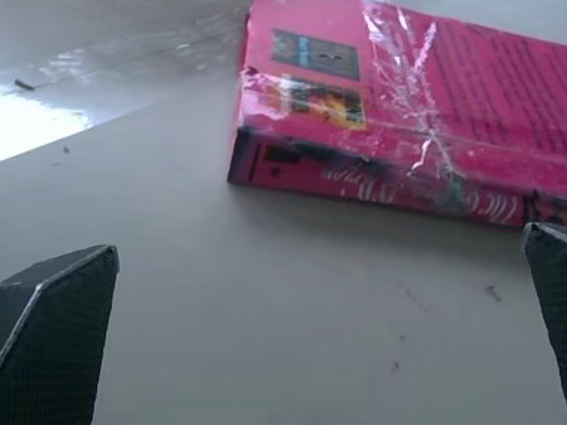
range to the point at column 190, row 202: 9.2 inches
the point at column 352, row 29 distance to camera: 13.0 inches
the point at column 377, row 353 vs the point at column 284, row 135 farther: the point at column 284, row 135
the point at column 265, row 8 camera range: 12.6 inches
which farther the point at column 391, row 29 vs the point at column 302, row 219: the point at column 391, row 29
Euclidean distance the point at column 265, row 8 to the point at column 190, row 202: 5.5 inches
